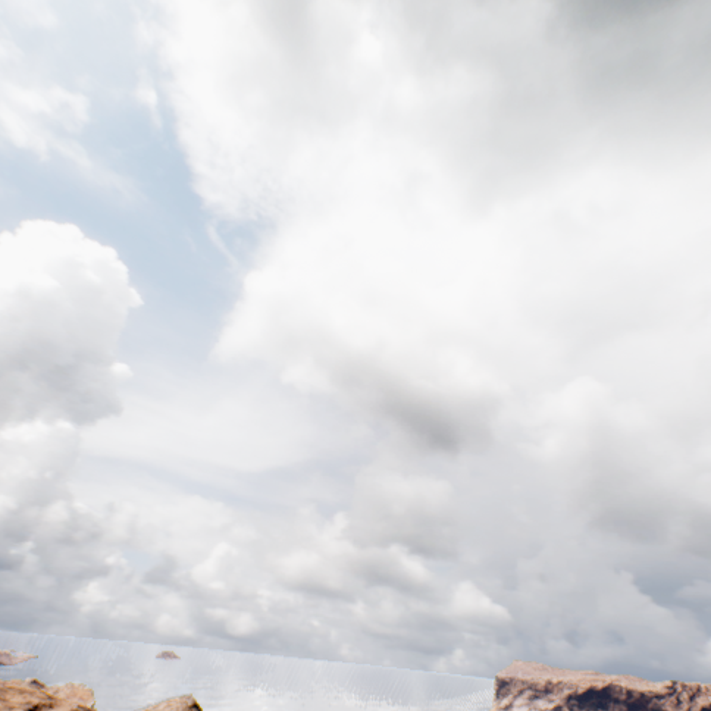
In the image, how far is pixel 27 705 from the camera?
153ft

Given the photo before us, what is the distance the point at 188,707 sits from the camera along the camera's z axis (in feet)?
134

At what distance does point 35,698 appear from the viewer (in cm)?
4920

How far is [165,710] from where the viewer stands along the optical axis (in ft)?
132
